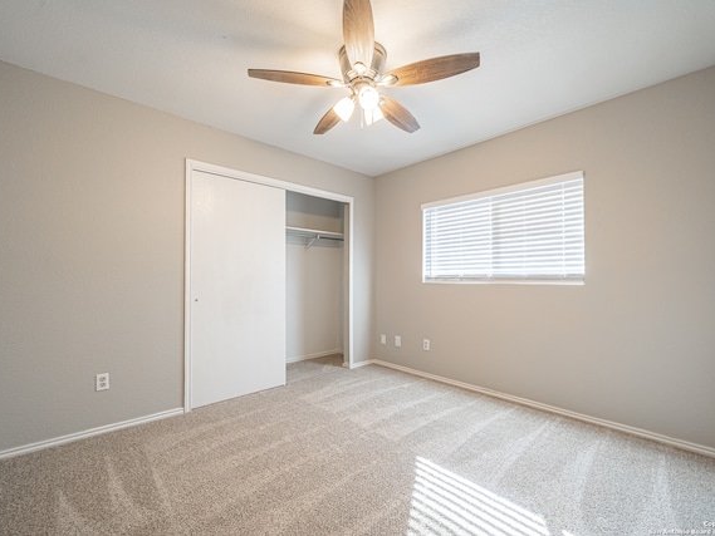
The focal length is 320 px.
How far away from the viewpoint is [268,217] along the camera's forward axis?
321cm

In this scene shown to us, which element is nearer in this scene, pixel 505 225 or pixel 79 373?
pixel 79 373

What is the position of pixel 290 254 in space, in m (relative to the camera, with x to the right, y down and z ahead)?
(-0.86, -0.18, 4.14)

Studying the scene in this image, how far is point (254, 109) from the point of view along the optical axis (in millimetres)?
2531

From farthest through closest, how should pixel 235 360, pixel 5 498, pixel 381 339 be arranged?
pixel 381 339 > pixel 235 360 > pixel 5 498

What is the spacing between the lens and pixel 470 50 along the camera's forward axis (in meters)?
1.91

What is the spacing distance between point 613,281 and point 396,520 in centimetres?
218

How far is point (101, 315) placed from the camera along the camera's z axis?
88.7 inches

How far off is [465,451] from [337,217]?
133 inches

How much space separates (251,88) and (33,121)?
1387mm

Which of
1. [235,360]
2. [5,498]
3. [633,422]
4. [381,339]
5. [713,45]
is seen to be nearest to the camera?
[5,498]

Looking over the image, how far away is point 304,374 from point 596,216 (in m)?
3.11

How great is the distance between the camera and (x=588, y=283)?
247cm

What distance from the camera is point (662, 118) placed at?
85.8 inches

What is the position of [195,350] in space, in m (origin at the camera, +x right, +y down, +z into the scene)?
(-1.37, 0.70, 2.70)

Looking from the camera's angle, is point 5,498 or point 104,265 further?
point 104,265

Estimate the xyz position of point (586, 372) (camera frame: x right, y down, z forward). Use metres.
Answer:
(1.75, 0.80, 2.48)

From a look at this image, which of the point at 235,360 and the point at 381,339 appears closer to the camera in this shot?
the point at 235,360

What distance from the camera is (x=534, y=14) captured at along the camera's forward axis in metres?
1.64

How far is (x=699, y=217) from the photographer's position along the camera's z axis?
2042 mm

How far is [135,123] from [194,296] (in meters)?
1.41

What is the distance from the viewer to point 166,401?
2.53 m

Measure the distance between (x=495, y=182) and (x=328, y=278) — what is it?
2.48 meters
